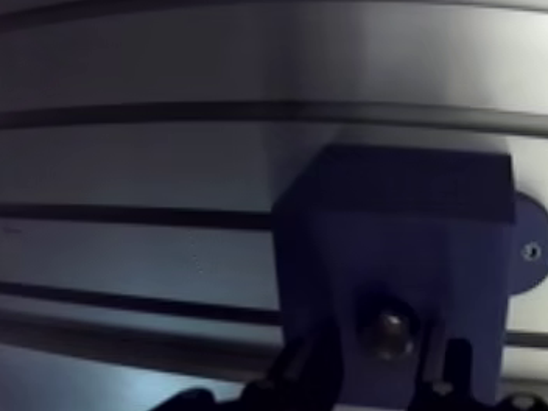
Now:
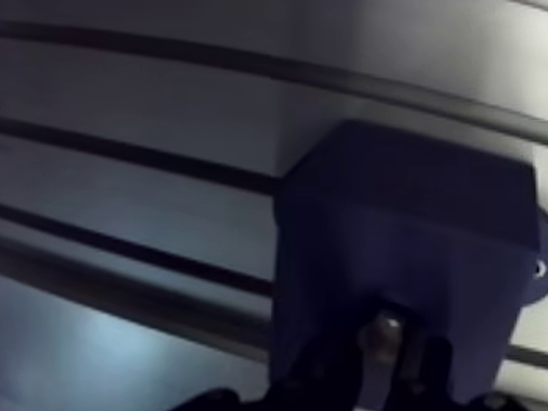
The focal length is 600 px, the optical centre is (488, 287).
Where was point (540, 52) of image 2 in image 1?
[485, 46]
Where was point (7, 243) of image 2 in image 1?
[29, 318]
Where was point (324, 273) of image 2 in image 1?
[311, 288]
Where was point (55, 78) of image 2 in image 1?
[46, 157]
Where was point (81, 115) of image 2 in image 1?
[76, 187]
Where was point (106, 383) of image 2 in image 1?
out of view
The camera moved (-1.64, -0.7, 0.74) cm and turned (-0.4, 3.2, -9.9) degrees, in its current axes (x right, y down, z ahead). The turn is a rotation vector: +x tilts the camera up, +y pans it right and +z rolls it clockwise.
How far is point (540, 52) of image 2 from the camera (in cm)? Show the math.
Same point in image 1: (485, 46)
Lens distortion: too large to triangulate
Estimated depth ≈ 20.4 cm
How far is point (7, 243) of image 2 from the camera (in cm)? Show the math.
Same point in image 1: (29, 318)
Lens distortion: too large to triangulate
Estimated depth ≈ 25.0 cm
